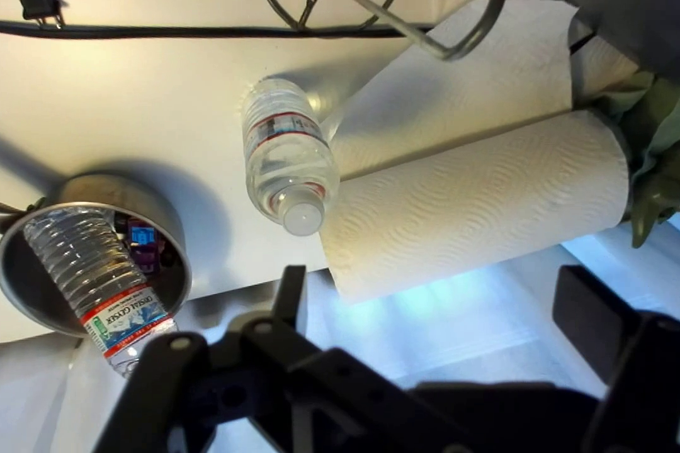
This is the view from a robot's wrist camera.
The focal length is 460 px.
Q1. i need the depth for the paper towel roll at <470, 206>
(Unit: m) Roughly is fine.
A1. 0.42 metres

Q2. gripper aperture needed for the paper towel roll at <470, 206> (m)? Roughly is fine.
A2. 0.12 metres

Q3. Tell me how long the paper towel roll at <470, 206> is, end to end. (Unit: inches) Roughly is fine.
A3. 11 inches

